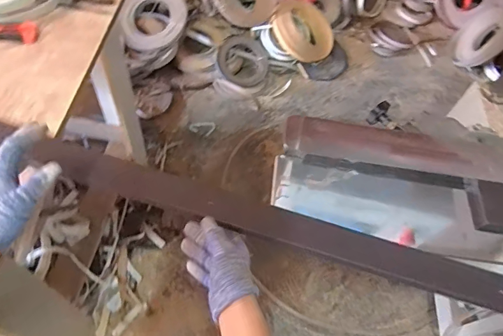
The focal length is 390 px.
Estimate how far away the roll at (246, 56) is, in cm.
169.8
